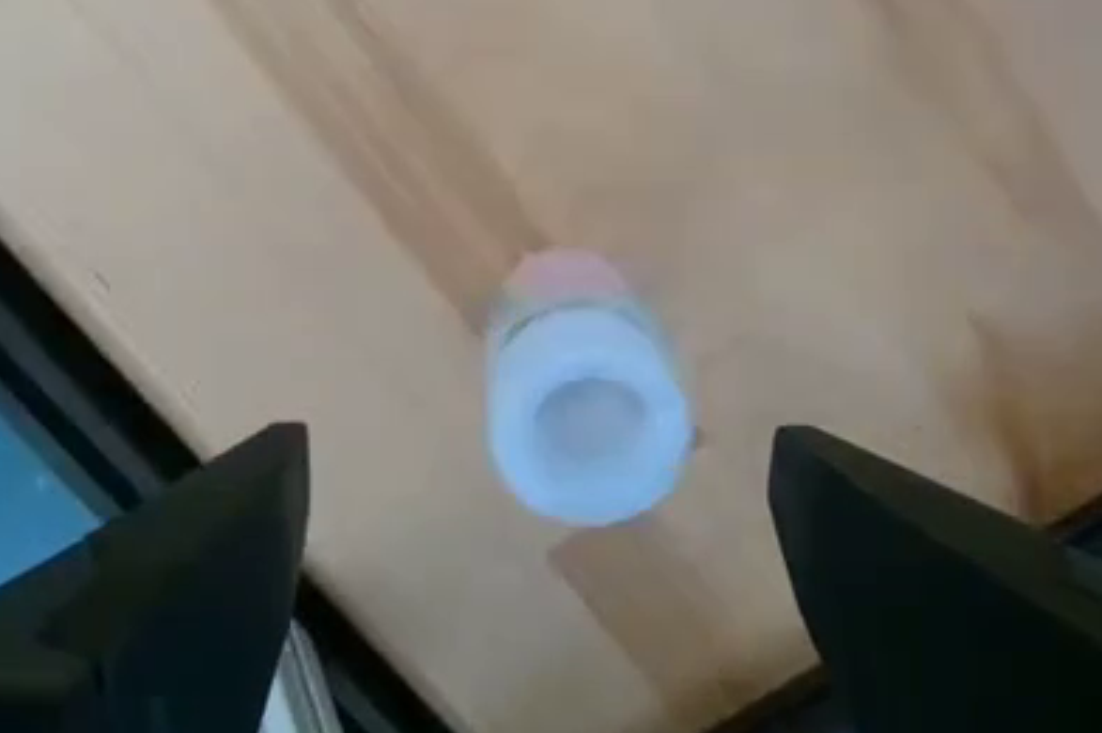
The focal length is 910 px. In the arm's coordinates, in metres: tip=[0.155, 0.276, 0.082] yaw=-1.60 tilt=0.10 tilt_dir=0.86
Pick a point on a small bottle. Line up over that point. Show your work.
Small bottle: pixel (576, 407)
Spot straight below the gripper: (546, 343)
Gap right in the image ≈ 0.005 m
Gap up in the image ≈ -0.009 m
Image right, in the arm's axes = (cos(yaw), sin(yaw)) = (cos(-1.60), sin(-1.60)) = (-0.029, -1.000)
Image up, in the arm's axes = (-sin(yaw), cos(yaw)) = (1.000, -0.029)
Move = gap right × image right + gap up × image up = 0.005 × (-0.029, -1.000) + (-0.009) × (1.000, -0.029) = (-0.009, -0.005) m
Target = tip + move = (0.155, 0.276) + (-0.009, -0.005) = (0.146, 0.271) m
Distance to move = √((-0.009)² + (-0.005)²) = 0.010 m
Lined up before the move (within 0.02 m)? 0.010 < 0.02, so yes
